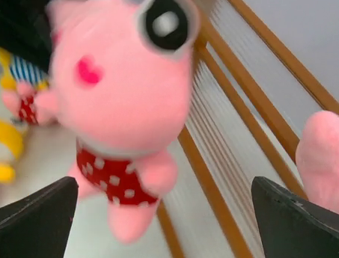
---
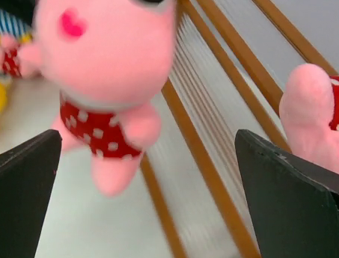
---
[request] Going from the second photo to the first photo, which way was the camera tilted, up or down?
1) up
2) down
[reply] 1)
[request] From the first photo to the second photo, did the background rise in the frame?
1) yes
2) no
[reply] 1)
